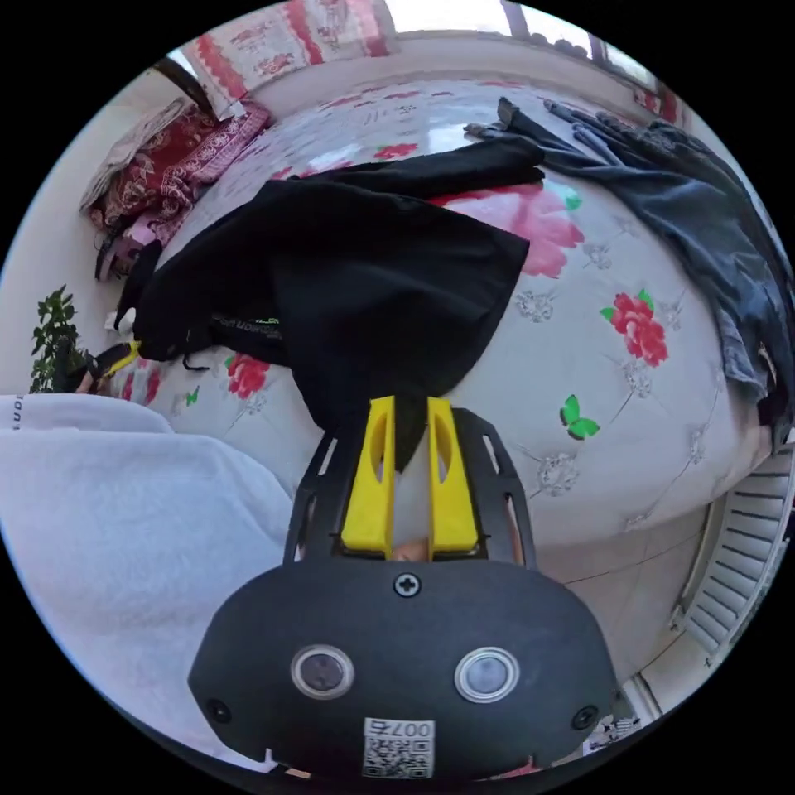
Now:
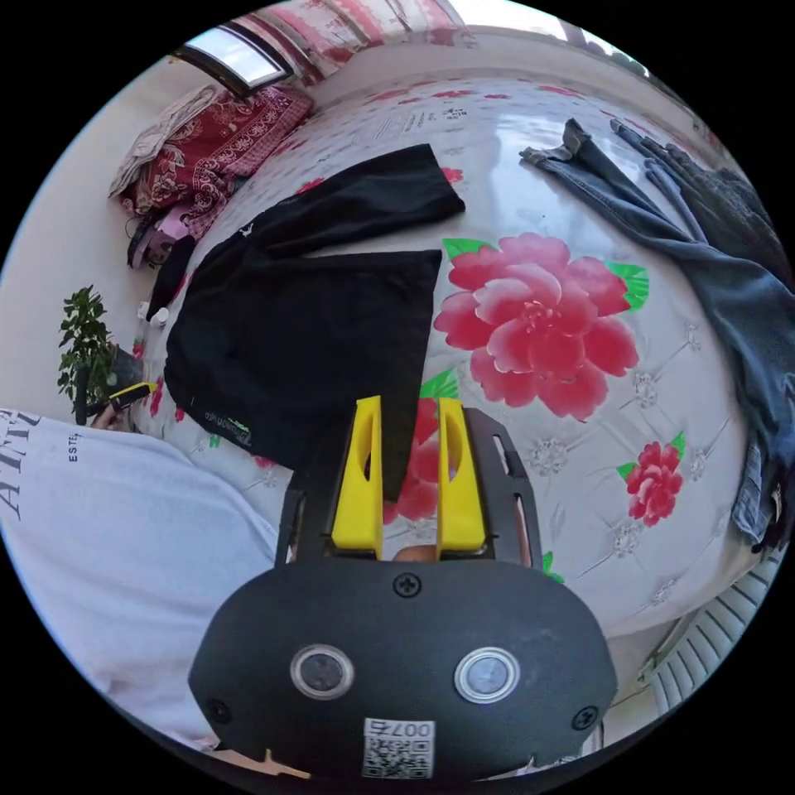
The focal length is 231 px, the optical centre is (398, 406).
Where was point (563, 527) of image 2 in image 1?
[575, 366]
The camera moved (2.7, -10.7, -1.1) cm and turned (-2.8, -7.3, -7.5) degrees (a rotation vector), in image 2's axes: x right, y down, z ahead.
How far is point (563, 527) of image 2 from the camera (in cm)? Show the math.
In image 1: (575, 366)
Lens distortion: too large to triangulate
Depth by eye ~ 13.1 cm
